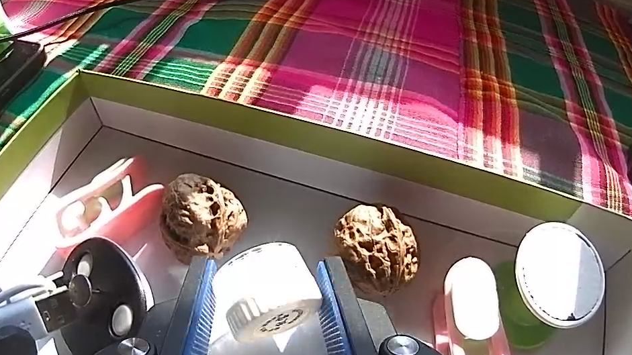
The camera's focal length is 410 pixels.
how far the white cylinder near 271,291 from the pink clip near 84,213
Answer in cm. It comes to 7.9cm.
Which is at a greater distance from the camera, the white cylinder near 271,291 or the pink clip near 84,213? The pink clip, by depth.
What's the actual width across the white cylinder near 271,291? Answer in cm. 2.4cm or so.
